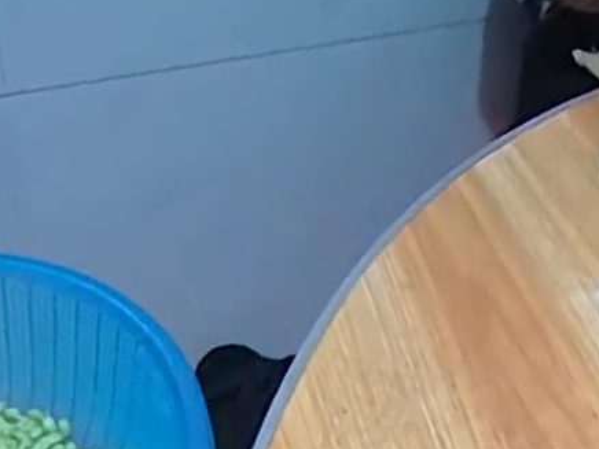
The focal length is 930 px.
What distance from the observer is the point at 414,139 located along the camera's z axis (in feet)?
4.115

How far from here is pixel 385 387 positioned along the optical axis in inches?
16.66

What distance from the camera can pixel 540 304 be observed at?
477mm

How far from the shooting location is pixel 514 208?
536mm

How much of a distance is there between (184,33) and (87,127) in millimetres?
309

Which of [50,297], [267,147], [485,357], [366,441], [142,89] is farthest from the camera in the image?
[267,147]

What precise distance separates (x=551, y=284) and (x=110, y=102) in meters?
0.622

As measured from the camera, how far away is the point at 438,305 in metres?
0.465

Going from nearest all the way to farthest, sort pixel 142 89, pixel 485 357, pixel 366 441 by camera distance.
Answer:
pixel 366 441, pixel 485 357, pixel 142 89

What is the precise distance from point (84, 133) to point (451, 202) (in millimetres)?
568

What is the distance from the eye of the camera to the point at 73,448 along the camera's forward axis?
27.63 inches

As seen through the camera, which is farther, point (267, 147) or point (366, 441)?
point (267, 147)

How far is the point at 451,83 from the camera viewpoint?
3.977 feet

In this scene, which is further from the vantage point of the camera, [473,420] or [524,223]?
[524,223]

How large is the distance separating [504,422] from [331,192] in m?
0.880

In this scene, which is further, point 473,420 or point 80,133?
point 80,133

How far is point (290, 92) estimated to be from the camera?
3.653ft

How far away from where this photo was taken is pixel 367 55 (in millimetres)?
1131

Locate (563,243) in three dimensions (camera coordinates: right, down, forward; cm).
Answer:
(14.2, 1.0, 51.1)

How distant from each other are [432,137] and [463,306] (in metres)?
0.815

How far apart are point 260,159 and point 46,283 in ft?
1.809

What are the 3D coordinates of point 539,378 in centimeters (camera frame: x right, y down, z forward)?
(10.9, 7.0, 43.1)

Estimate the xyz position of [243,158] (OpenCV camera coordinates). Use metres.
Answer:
(-0.070, -0.083, 1.164)
